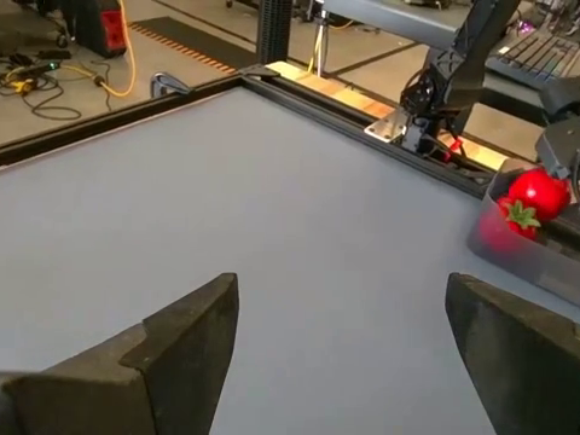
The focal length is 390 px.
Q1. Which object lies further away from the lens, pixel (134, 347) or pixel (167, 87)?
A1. pixel (167, 87)

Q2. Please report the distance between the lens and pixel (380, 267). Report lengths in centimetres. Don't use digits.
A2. forty-five centimetres

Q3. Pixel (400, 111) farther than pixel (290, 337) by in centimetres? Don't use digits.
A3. thirty-six centimetres

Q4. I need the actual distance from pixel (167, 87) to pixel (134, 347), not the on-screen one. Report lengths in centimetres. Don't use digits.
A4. seventy centimetres

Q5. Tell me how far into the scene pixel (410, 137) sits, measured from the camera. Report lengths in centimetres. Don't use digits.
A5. sixty-two centimetres

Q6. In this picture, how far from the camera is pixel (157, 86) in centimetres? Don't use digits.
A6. seventy centimetres

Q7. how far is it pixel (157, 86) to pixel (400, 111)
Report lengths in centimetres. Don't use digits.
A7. forty-four centimetres

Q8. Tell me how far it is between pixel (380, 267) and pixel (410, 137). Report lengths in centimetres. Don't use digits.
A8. twenty-six centimetres

